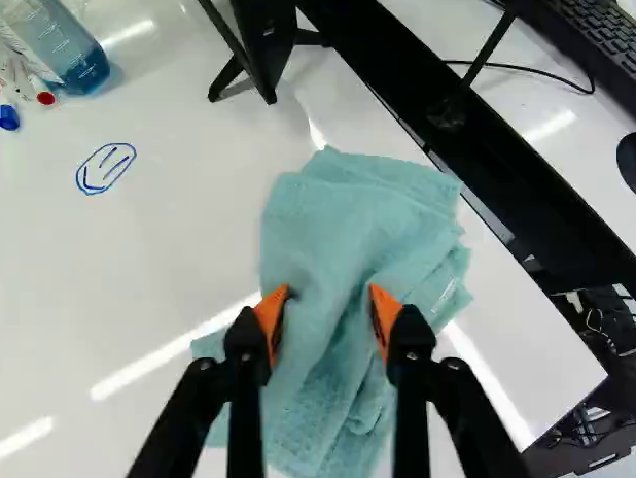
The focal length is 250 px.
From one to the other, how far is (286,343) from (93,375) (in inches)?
6.94

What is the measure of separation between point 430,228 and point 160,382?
0.832 feet

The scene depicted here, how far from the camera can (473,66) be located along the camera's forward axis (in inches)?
9.28

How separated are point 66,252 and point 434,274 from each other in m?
0.34

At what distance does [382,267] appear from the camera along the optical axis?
0.613 feet

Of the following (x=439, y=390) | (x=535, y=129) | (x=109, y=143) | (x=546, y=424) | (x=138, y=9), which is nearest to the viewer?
(x=439, y=390)

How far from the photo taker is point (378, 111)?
0.27m

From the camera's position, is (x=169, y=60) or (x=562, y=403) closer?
(x=562, y=403)

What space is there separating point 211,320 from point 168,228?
100mm

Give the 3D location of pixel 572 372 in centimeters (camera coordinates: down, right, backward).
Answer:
(10.9, 20.9, -18.4)

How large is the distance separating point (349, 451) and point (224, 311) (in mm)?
144

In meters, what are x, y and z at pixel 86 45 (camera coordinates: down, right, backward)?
(-0.205, -0.245, -0.266)

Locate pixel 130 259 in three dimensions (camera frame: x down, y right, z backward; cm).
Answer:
(1.9, -17.4, -23.1)

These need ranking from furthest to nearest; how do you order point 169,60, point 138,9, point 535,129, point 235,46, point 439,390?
point 138,9
point 169,60
point 535,129
point 235,46
point 439,390

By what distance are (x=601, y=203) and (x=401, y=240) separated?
211 millimetres

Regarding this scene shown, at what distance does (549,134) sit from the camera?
24.7 cm

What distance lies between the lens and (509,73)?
271 mm

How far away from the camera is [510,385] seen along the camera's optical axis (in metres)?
0.18

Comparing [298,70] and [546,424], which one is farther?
[298,70]

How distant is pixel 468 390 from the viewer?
100mm

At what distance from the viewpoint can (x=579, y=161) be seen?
23.7 centimetres

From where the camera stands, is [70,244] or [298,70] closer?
[70,244]

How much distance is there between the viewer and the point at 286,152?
0.26 m
